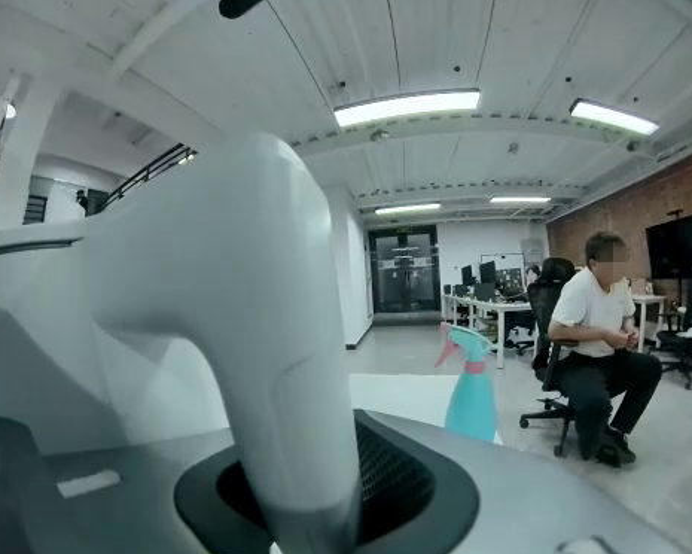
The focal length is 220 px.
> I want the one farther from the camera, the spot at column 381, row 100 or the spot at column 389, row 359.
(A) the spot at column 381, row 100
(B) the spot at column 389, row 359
B
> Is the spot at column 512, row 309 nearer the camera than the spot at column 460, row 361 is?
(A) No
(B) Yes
B
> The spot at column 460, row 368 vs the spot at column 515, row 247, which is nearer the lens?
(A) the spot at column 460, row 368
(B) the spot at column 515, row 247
A
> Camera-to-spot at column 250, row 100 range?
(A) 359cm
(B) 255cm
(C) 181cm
C
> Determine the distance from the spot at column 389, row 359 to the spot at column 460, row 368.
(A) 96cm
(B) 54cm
A
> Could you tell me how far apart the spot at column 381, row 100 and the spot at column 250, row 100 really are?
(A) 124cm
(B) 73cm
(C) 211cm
A
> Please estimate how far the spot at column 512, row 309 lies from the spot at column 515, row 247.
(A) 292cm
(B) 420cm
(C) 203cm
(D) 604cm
A
